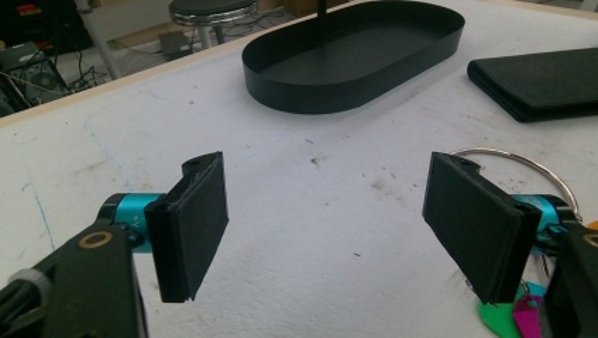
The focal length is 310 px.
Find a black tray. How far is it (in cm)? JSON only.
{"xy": [325, 64], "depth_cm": 35.9}
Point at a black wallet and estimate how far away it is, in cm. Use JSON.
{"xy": [540, 85], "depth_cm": 27.2}
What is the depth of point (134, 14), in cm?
154.7
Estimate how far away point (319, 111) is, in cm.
28.0
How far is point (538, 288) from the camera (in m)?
0.143
